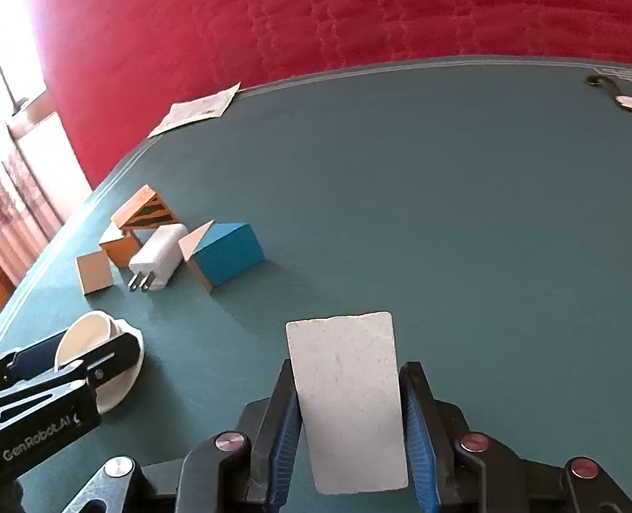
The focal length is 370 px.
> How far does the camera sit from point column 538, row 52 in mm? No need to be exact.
Roughly 400 mm
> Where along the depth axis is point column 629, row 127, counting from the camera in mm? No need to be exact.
Roughly 237 mm
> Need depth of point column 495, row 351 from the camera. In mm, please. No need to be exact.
Roughly 148 mm
